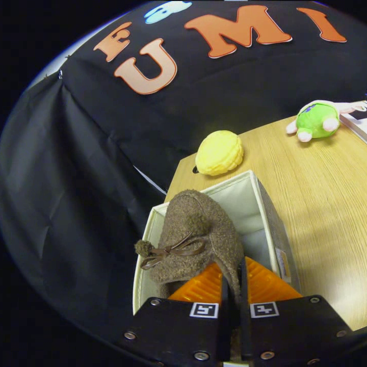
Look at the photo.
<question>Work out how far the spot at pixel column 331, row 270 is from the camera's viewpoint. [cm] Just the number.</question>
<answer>14.7</answer>
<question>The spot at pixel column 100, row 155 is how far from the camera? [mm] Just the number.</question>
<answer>874</answer>
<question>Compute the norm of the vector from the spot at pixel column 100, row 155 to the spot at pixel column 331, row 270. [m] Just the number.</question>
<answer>1.072</answer>
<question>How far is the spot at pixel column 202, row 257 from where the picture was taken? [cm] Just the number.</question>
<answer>12.2</answer>
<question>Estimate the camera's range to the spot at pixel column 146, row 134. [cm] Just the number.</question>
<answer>88.4</answer>
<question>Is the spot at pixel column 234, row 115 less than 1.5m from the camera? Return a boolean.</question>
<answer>true</answer>
